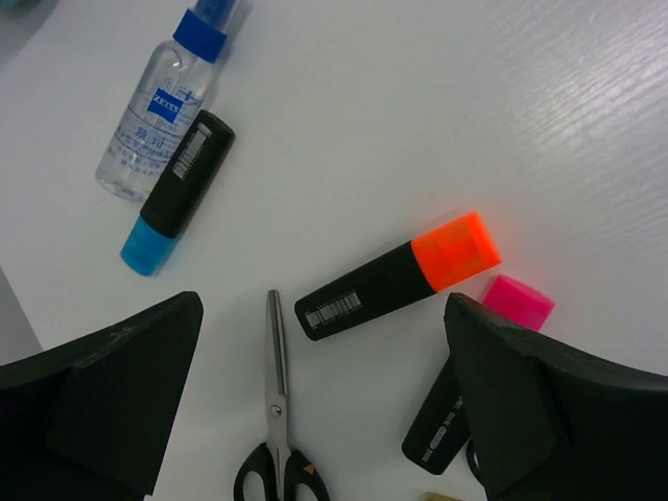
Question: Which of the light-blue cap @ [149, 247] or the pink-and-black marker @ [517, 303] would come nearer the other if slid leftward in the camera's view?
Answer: the pink-and-black marker

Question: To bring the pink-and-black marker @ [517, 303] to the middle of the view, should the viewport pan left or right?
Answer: right

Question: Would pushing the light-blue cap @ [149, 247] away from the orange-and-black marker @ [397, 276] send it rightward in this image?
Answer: no

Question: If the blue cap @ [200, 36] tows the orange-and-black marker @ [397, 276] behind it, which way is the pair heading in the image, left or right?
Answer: left

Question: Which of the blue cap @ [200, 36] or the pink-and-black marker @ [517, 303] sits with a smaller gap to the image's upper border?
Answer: the blue cap

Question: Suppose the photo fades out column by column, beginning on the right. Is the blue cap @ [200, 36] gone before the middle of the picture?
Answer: no

